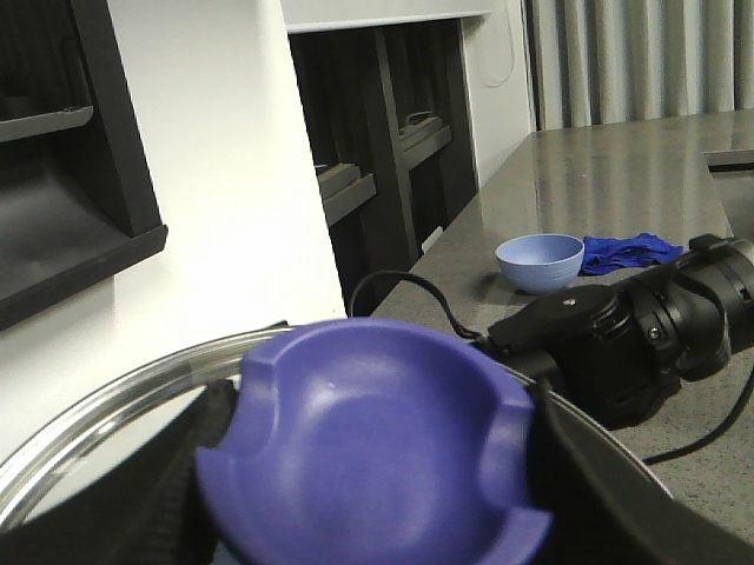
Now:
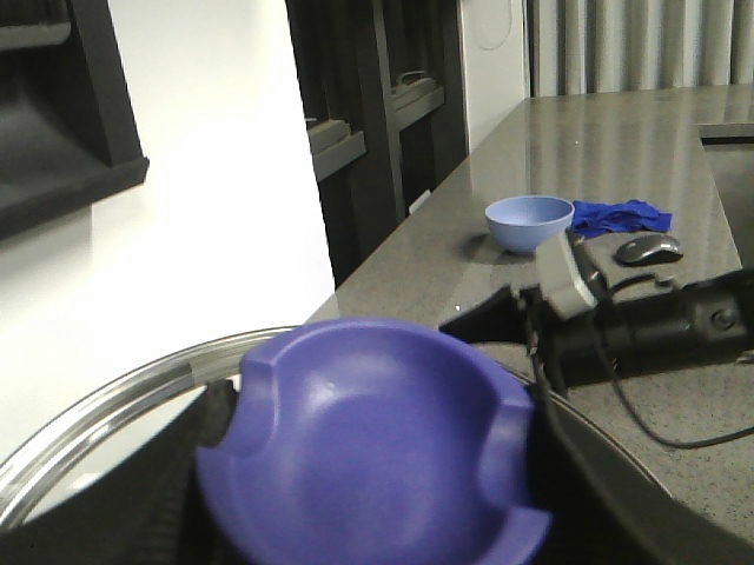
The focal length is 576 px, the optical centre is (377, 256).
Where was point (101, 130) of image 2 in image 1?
[123, 203]
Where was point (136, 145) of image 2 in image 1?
[155, 214]
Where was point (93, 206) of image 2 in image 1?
[116, 276]
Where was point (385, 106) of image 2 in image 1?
[394, 147]
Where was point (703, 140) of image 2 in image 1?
[711, 168]
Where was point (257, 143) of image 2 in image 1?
[270, 199]
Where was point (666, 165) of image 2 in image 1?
[675, 195]
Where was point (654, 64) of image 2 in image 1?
[658, 93]
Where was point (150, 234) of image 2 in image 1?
[169, 296]
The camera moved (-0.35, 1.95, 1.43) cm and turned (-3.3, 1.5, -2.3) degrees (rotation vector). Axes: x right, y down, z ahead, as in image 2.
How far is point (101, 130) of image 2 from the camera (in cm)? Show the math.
Same point in image 1: (123, 203)
Lens distortion: small
With the camera's turn undone = (123, 203) rotated by (3.3, -1.5, 2.3) degrees = (106, 158)
Shift in y = 158 - 130 = 28 px
Pixels from centre = 158 - 256 = -98 px
Depth = (focal length * move down - pixels from centre * move ahead) / shift = (576 * 1.95 - (-98) * 1.43) / 28 = (1123.2 - (-140.14)) / 28 = 1263.34 / 28 = 45.1 cm
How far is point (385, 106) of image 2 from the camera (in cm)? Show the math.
Same point in image 1: (394, 147)
Lens distortion: small
With the camera's turn undone = (394, 147) rotated by (3.3, -1.5, 2.3) degrees = (384, 113)
Shift in y = 113 - 106 = 7 px, too small to triangulate
Depth by eye ~ 162.5 cm
